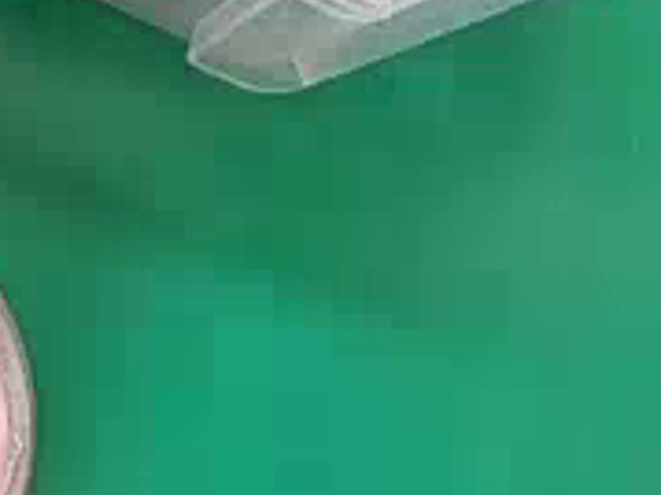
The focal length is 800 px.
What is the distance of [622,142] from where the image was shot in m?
0.343

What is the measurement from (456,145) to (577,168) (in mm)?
59

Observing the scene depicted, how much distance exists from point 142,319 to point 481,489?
139mm

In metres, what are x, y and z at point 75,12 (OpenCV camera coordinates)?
(-0.074, -0.068, 0.222)

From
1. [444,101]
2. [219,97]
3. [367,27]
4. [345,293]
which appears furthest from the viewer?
[444,101]

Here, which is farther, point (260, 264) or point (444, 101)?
point (444, 101)

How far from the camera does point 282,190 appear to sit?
25.7 centimetres

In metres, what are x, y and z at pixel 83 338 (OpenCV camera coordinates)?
(-0.070, 0.026, 0.218)

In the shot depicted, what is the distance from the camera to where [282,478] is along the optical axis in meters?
0.250

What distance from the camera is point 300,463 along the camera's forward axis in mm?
254

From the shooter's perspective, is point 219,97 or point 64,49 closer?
point 64,49

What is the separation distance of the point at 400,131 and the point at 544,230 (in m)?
0.072

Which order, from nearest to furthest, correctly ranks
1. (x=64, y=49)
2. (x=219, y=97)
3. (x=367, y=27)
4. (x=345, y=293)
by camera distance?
(x=367, y=27), (x=64, y=49), (x=219, y=97), (x=345, y=293)

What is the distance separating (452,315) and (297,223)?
2.70 inches

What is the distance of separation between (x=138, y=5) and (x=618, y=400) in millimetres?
234

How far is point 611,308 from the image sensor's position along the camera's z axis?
1.092 feet

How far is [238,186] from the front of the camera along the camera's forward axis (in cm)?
24.8

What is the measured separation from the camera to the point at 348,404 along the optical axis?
26.5 centimetres

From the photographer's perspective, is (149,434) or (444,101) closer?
(149,434)

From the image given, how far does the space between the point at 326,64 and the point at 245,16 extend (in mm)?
31

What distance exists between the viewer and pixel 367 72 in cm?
27.7

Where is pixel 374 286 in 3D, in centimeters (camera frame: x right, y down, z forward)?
(1.3, 1.3, 27.4)

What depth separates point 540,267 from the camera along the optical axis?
12.40 inches
